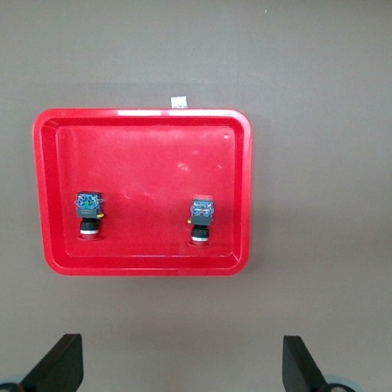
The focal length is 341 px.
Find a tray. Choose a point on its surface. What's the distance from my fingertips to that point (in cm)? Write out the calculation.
Where the fingertips would meet: at (183, 342), depth ≈ 16.4 cm
Tray: at (149, 148), depth ≈ 54.0 cm
Forward = object depth - fingertip depth = 54.0 - 16.4 = 37.6 cm
Right of the fingertips ≈ -7.8 cm
Down from the fingertips ≈ -16.7 cm
Straight-line distance = sqrt(forward^2 + right^2 + down^2) = sqrt(37.6^2 + (-7.8)^2 + (-16.7)^2) = 41.9 cm
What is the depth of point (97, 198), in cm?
53.0
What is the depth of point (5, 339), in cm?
60.4
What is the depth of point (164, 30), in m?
0.505
